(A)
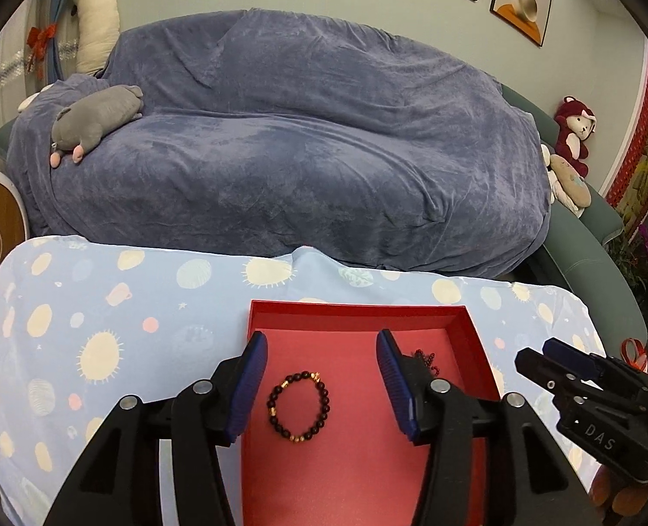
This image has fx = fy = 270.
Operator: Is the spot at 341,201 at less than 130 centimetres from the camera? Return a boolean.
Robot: true
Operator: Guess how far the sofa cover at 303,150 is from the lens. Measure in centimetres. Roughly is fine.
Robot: 70 centimetres
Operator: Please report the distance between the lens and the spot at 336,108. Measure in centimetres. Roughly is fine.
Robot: 89 centimetres
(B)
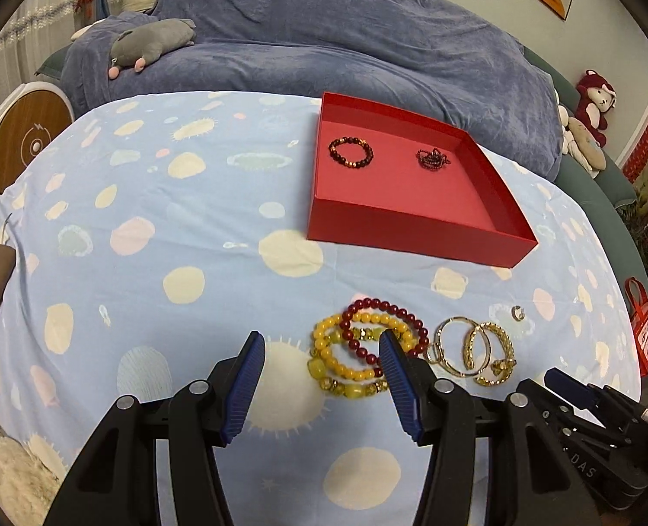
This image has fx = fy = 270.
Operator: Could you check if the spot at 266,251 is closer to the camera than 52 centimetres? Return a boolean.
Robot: true
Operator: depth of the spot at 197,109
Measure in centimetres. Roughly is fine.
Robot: 34 centimetres
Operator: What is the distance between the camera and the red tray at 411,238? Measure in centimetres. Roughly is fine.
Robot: 22 centimetres
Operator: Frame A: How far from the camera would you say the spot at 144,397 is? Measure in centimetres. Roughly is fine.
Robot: 18 centimetres
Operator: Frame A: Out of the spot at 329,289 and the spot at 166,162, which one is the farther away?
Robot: the spot at 166,162
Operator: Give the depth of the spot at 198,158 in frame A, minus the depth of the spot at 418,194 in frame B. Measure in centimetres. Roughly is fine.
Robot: 33 centimetres
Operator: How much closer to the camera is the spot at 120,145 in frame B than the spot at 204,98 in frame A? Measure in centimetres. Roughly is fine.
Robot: 59 centimetres
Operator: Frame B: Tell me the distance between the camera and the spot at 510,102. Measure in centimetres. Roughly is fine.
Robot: 83 centimetres
